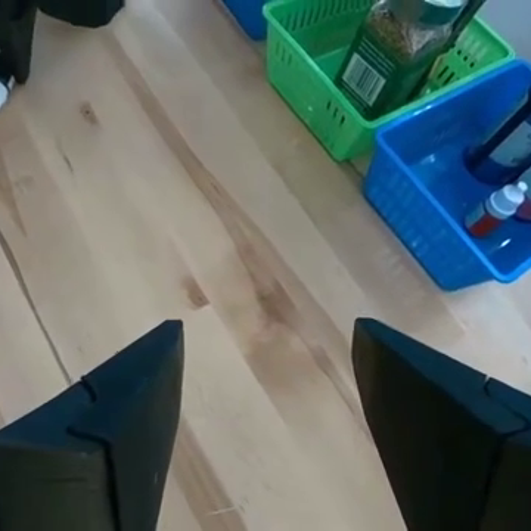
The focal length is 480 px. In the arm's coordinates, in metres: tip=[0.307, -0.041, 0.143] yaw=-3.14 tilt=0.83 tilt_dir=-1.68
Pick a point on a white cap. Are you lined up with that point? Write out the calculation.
White cap: at (506, 199)
Spot straight below the gripper: (218, 432)
Offset right in the image ~ 0.174 m
Offset up in the image ~ 0.136 m
Image right, in the arm's axes = (cos(yaw), sin(yaw)) = (cos(-3.14), sin(-3.14)) = (-1.000, -0.002)
Image up, in the arm's axes = (-sin(yaw), cos(yaw)) = (0.002, -1.000)
Move = offset right * image right + offset up * image up = 0.174 * (-1.000, -0.002) + 0.136 * (0.002, -1.000) = (-0.174, -0.136) m
New position = tip + move = (0.307, -0.041) + (-0.174, -0.136) = (0.133, -0.177) m
Distance to move = sqrt((-0.174)**2 + (-0.136)**2) = 0.221 m
Lined up (within 0.02 m)? 0.221 >= 0.02, so no
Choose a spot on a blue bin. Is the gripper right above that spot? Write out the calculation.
Blue bin: at (421, 189)
Spot straight below the gripper: (218, 432)
Offset right in the image ~ 0.108 m
Offset up in the image ~ 0.126 m
Image right, in the arm's axes = (cos(yaw), sin(yaw)) = (cos(-3.14), sin(-3.14)) = (-1.000, -0.002)
Image up, in the arm's axes = (-sin(yaw), cos(yaw)) = (0.002, -1.000)
Move = offset right * image right + offset up * image up = 0.108 * (-1.000, -0.002) + 0.126 * (0.002, -1.000) = (-0.108, -0.126) m
New position = tip + move = (0.307, -0.041) + (-0.108, -0.126) = (0.199, -0.167) m
Distance to move = sqrt((-0.108)**2 + (-0.126)**2) = 0.166 m
Lined up (within 0.02 m)? 0.166 >= 0.02, so no
